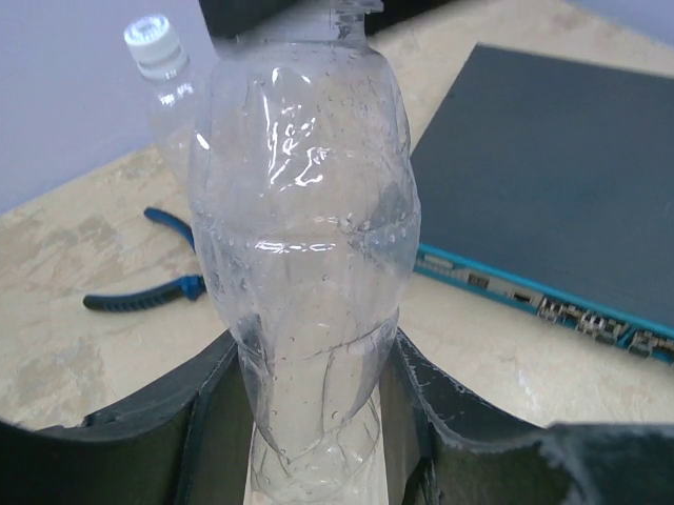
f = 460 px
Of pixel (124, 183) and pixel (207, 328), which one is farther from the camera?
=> Of pixel (207, 328) and pixel (124, 183), the more remote from the camera is pixel (124, 183).
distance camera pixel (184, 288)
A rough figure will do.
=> The z-distance from the camera to pixel (184, 288) is 40 cm.
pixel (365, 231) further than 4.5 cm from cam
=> Yes.
